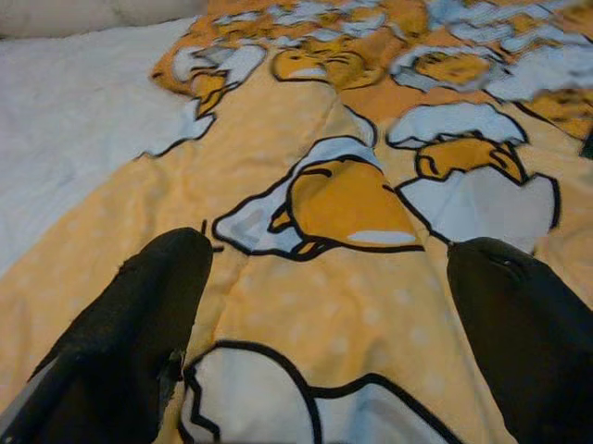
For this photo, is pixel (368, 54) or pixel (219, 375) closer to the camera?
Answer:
Pixel (219, 375) sits closer.
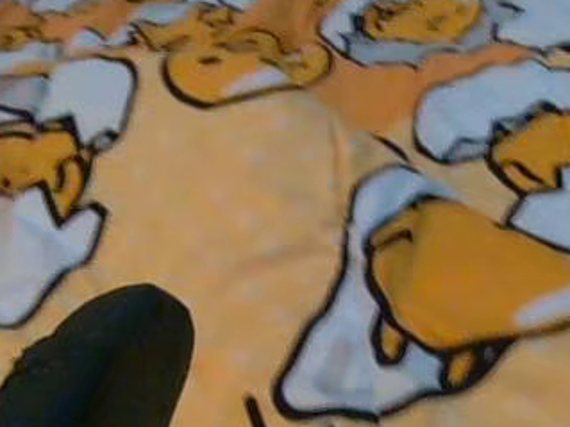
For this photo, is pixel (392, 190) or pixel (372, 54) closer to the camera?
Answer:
Pixel (392, 190) sits closer.
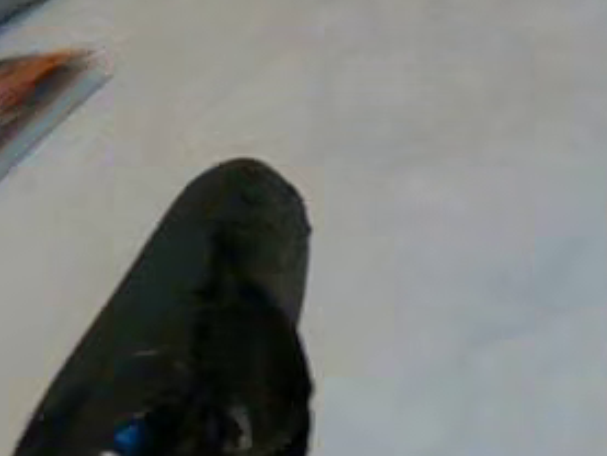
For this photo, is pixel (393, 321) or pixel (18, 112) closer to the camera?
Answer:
Pixel (393, 321) sits closer.
